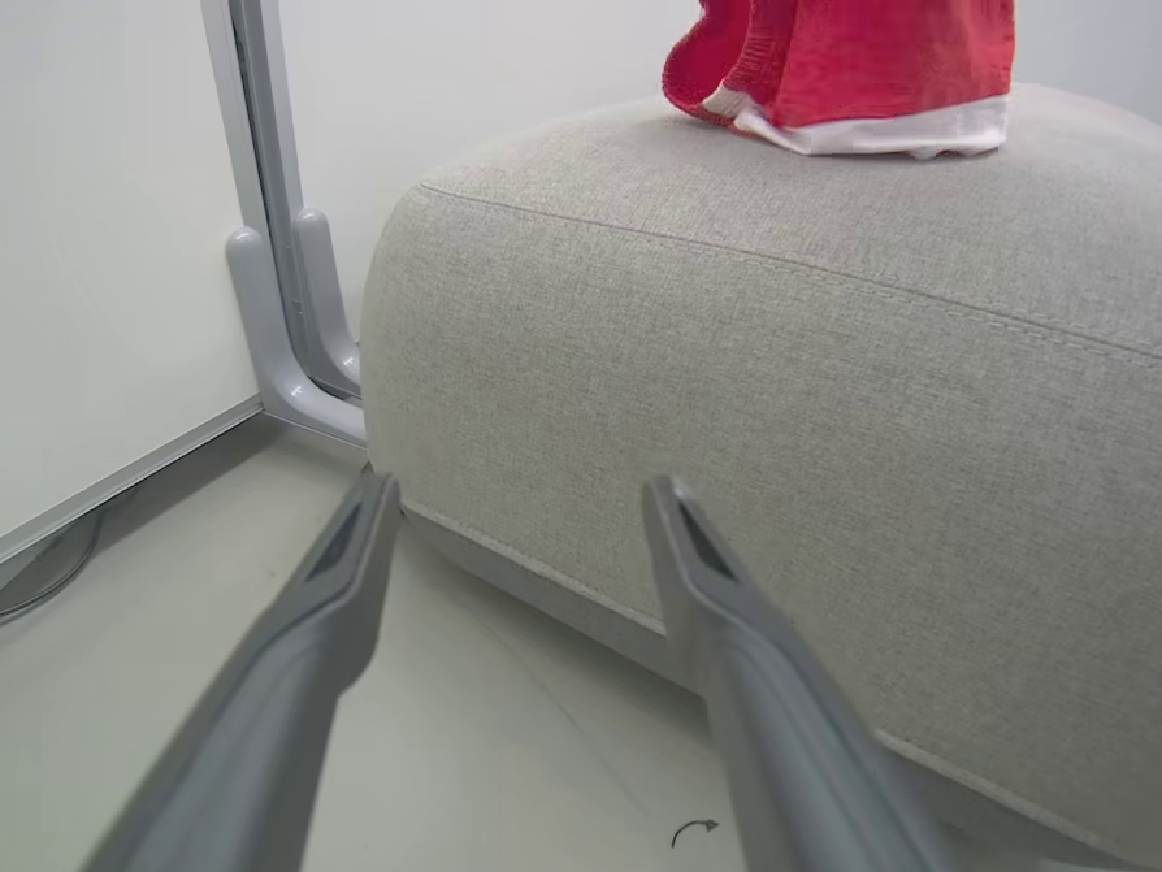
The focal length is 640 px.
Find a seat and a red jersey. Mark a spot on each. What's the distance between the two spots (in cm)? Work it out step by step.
Seat: pixel (879, 430), depth: about 25.9 cm
Red jersey: pixel (853, 65), depth: about 31.0 cm
Difference in the image plane: about 18.3 cm
Depth difference = 31.0 - 25.9 = 5.1 cm
Total distance = sqrt(difference in the image plane^2 + depth difference^2) = sqrt(18.3^2 + 5.1^2) = 19.0 cm
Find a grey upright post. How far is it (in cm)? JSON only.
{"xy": [280, 299], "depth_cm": 62.7}
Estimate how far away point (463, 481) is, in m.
0.412
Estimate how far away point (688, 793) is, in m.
0.418
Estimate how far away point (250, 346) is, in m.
0.621
